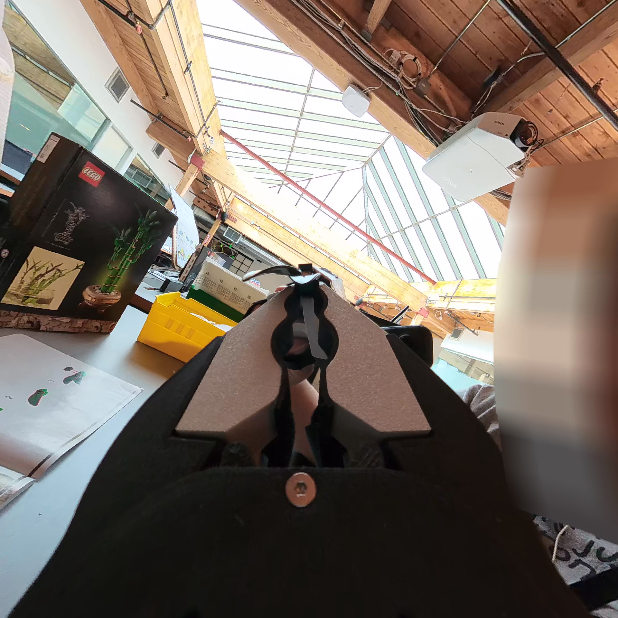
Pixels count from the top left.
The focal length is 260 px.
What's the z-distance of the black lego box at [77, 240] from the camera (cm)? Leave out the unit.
37.8
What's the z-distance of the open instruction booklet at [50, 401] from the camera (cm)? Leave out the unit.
27.8
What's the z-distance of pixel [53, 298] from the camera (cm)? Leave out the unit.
38.5
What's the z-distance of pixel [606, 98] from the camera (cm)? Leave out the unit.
190.1
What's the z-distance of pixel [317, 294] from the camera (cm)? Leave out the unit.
12.7
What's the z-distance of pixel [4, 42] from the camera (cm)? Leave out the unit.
31.2
